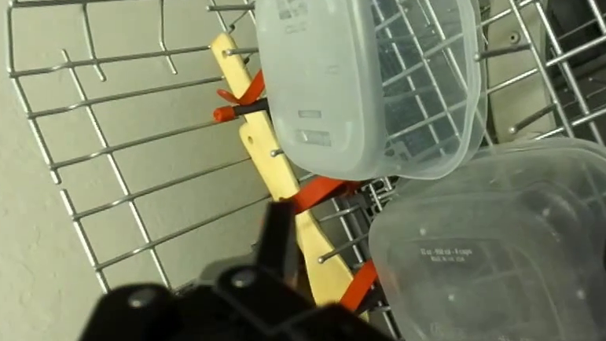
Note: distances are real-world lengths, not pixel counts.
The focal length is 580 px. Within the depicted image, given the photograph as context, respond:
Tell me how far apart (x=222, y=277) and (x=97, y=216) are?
1.644ft

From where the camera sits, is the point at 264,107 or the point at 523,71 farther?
the point at 264,107

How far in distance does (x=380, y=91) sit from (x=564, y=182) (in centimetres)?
10.6

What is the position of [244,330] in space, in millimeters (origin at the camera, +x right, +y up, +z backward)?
(-11, -30, -111)

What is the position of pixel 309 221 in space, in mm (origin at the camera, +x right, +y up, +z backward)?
(6, -44, -507)

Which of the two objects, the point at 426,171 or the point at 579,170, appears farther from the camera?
the point at 426,171

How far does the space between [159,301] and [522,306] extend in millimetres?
243

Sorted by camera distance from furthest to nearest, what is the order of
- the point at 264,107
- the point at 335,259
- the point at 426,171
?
the point at 335,259
the point at 264,107
the point at 426,171

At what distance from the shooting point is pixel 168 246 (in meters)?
0.615

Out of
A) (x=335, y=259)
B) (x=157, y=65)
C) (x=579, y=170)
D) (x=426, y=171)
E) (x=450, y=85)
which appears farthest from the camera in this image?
(x=157, y=65)

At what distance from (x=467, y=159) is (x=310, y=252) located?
0.205 metres

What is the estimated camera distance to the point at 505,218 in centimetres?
29.2

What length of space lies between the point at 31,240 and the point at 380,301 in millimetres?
321

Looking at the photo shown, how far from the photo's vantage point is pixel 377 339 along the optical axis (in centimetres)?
9.1

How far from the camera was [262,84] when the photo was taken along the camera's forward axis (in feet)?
1.392

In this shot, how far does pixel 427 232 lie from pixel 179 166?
0.365 metres

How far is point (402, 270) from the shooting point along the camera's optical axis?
1.249 ft

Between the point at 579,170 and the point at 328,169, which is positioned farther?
the point at 328,169

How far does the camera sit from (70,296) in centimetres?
54.6

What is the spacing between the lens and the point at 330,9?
1.006 ft

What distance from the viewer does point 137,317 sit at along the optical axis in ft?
0.346

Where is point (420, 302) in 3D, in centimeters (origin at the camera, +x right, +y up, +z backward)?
(7.7, -8.7, -37.5)

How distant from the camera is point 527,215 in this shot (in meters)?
0.283
